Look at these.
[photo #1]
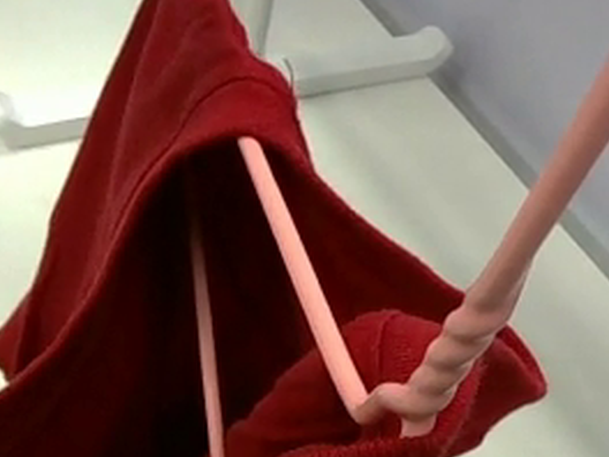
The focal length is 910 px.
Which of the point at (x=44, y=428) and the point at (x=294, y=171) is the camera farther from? the point at (x=44, y=428)
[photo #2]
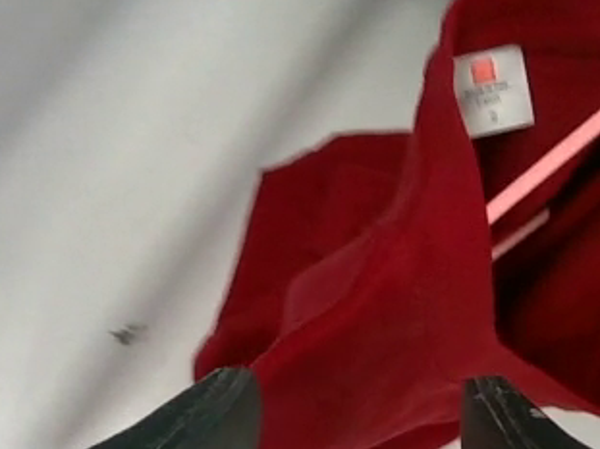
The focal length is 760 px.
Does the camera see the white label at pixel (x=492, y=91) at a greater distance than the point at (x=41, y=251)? nope
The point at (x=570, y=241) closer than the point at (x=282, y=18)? yep
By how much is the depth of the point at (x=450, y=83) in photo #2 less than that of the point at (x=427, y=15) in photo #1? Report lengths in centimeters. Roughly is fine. 62 cm
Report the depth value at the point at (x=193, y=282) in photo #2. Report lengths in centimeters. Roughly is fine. 51 cm
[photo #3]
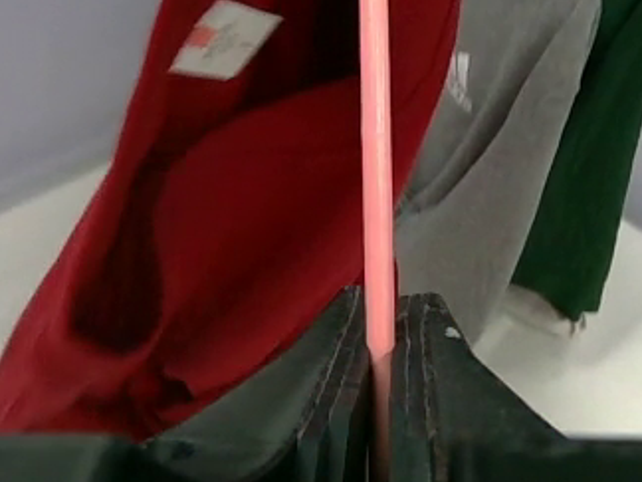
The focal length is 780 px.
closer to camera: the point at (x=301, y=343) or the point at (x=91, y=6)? the point at (x=301, y=343)
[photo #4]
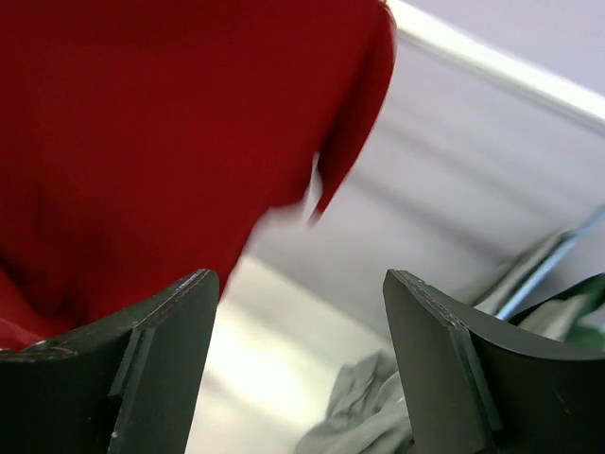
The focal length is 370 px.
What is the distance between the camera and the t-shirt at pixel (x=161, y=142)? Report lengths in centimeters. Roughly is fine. 31 cm
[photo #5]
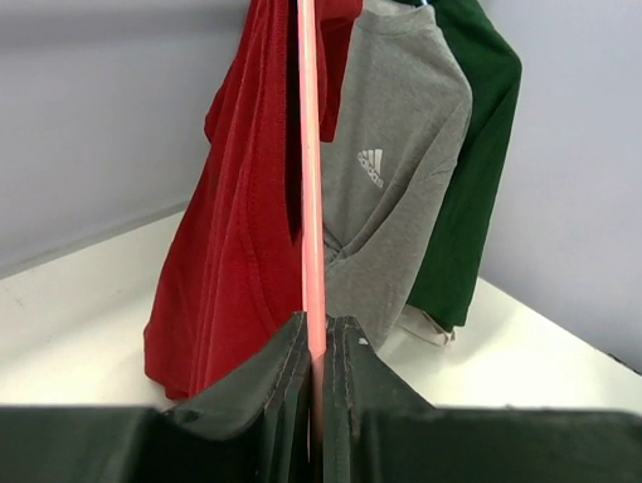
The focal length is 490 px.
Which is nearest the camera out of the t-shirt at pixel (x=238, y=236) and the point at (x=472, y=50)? the t-shirt at pixel (x=238, y=236)
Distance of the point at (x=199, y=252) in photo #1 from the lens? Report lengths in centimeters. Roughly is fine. 21 cm
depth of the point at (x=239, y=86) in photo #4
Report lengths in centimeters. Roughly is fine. 28 cm
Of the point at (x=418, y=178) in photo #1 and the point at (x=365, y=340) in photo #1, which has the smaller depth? the point at (x=365, y=340) in photo #1
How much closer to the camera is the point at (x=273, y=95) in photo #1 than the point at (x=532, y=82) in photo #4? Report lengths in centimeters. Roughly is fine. 9 cm
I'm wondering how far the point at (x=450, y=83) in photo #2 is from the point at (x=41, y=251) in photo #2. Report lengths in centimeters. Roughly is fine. 38 cm
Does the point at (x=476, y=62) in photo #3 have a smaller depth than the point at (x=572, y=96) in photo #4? nope
